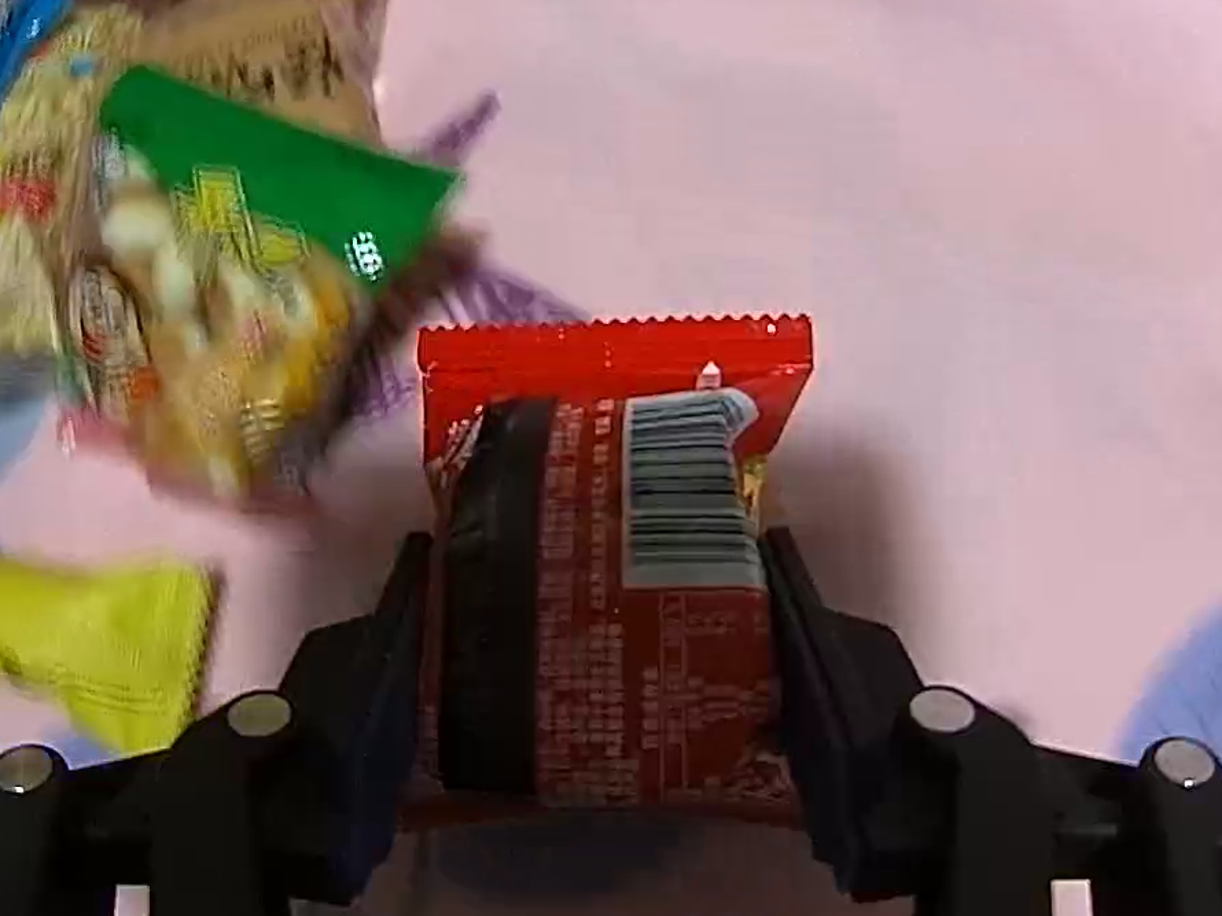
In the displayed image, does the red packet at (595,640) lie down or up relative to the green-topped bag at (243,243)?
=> Down.
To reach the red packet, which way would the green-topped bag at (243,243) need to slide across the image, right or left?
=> Right.
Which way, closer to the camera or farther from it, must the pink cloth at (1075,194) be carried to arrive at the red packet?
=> Closer.
